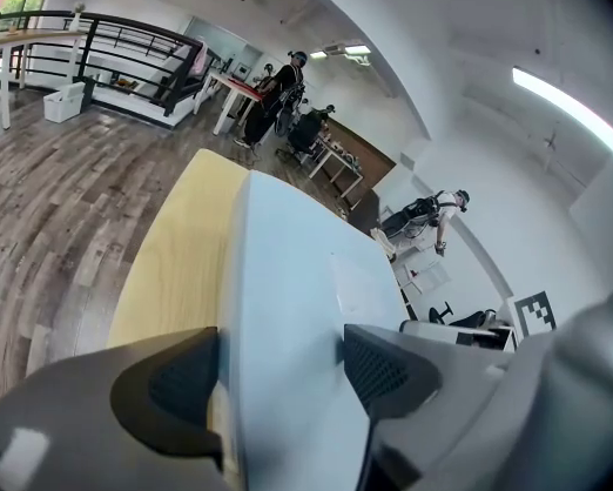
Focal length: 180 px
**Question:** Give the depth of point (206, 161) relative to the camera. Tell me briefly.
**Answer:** The camera depth at point (206, 161) is 0.28 m.

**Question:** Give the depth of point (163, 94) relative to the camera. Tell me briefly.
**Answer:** The camera depth at point (163, 94) is 1.43 m.

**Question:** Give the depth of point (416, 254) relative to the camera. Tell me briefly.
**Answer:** The camera depth at point (416, 254) is 2.97 m.

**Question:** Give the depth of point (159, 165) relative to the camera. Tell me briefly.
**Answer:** The camera depth at point (159, 165) is 1.12 m.

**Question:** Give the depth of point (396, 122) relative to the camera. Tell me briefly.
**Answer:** The camera depth at point (396, 122) is 3.70 m.

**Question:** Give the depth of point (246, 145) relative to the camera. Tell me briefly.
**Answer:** The camera depth at point (246, 145) is 2.55 m.

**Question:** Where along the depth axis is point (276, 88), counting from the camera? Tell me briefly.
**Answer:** The z-distance from the camera to point (276, 88) is 2.07 m.

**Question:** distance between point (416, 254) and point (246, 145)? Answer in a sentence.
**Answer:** The vector from point (416, 254) to point (246, 145) has a length of 3.46 m.

